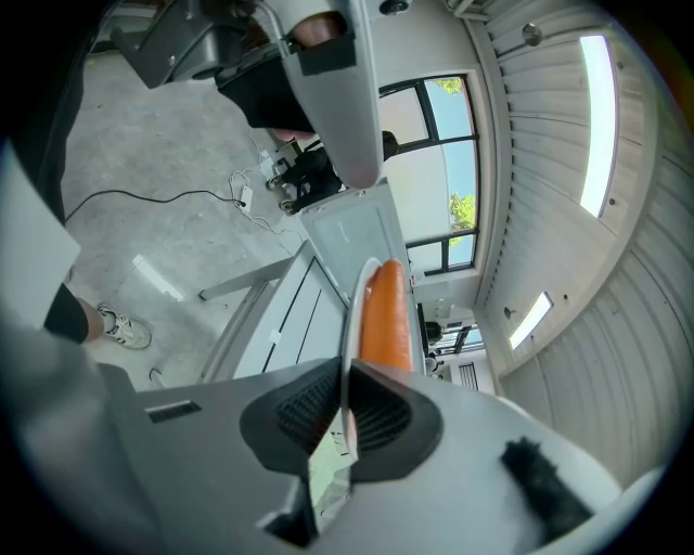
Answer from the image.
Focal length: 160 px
Operator: Estimate, in the real 3D scene, the distance from the food at pixel 385,314 to the surface at 348,172. Reply in plain English.
Robot: The distance separating the food at pixel 385,314 and the surface at 348,172 is roughly 0.3 ft.
Operator: How far from the surface at 482,164 is the surface at 413,164? Reply in plain English.
Robot: The direct distance between the surface at 413,164 and the surface at 482,164 works out to 3.8 ft.
Operator: I'd like the distance from the camera to the food at pixel 385,314. Reply in plain English.
Robot: As far as I can tell, the food at pixel 385,314 is 0.4 ft from the camera.
Operator: Checking: how far is the surface at 279,144 from my camera right now? Reply in plain English.
Robot: The depth of the surface at 279,144 is 5.2 ft.
